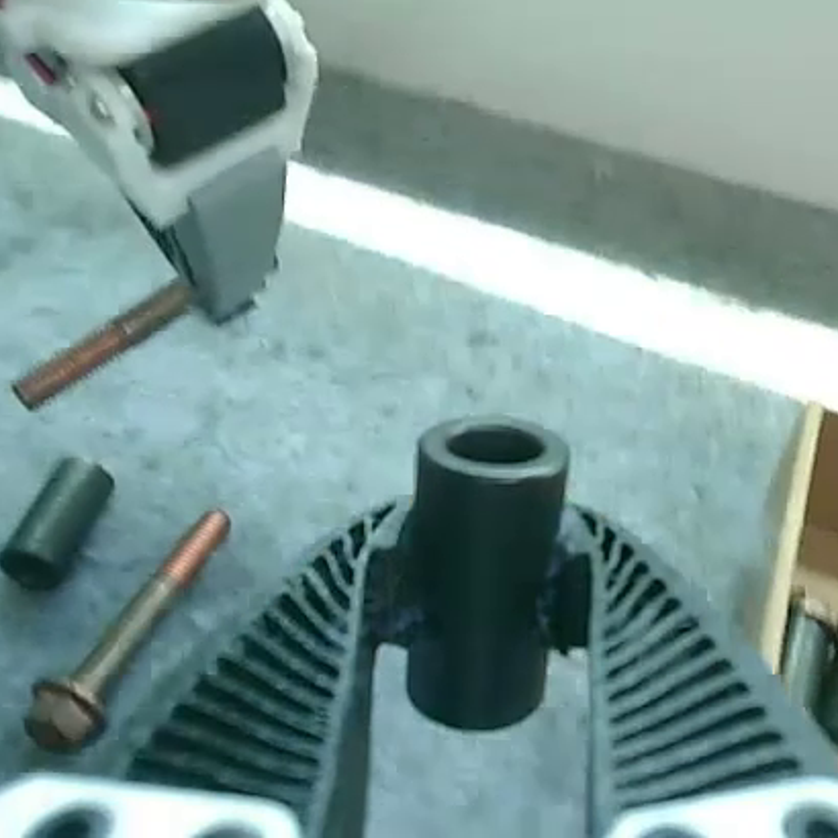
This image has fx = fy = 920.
Prompt: Length of the sleeve in cm?
Response: 4.0 centimeters.

Prompt: Does the sleeve stretch wider than 4.2 centimeters?
Response: No.

Prompt: In this picture, how far from the camera is the sleeve in cm?
Response: 11.4 centimeters.

